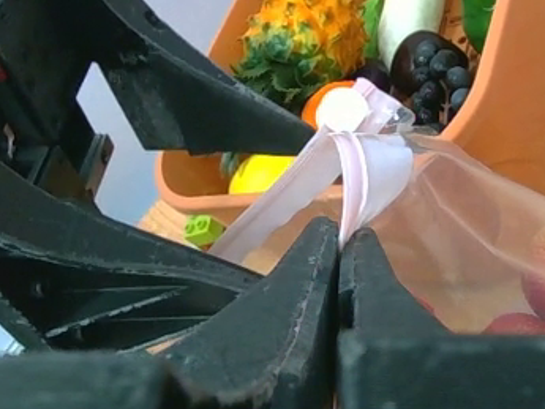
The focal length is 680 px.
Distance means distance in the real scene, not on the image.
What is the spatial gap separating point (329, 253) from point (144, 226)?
2.354ft

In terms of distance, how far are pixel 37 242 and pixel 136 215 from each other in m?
0.69

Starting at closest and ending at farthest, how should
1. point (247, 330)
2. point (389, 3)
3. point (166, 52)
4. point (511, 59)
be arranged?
point (247, 330) < point (166, 52) < point (511, 59) < point (389, 3)

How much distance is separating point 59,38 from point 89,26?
0.044 feet

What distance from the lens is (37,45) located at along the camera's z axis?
22.8cm

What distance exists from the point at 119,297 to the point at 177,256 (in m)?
0.03

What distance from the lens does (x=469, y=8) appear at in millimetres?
520

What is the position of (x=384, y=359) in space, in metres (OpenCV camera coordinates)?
(0.006, 0.008, 0.034)

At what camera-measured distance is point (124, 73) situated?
265mm

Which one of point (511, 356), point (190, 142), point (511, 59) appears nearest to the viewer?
point (511, 356)

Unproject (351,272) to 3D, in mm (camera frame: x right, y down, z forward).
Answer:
(13, 11, 111)

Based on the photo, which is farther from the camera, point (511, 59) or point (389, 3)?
point (389, 3)

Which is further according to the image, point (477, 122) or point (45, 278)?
point (477, 122)

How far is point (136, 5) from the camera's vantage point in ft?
0.83

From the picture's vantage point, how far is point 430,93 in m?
0.47

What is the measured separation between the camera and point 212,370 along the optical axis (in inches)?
3.00

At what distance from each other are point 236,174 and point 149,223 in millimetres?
339

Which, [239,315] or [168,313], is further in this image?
[168,313]

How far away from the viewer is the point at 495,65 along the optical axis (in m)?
0.36

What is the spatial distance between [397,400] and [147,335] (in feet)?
0.71

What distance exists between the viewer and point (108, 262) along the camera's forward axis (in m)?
0.20

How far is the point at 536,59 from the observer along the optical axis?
426 millimetres

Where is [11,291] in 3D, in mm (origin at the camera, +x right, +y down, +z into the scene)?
(-73, 24, 206)
